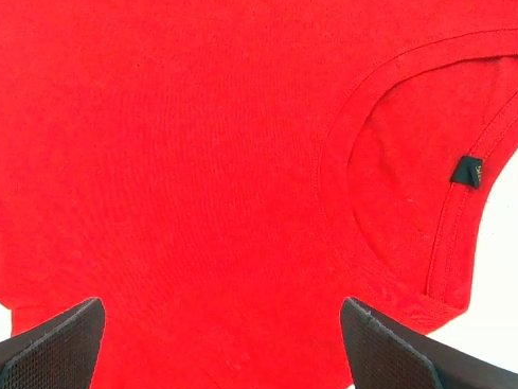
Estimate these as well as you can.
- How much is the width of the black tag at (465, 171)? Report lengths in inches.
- 0.6 in
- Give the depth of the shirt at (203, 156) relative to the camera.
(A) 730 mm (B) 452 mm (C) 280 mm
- C
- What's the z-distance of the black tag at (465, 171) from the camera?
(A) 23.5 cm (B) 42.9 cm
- A
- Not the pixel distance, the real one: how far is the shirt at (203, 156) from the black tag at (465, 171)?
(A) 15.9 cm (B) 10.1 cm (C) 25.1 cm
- A
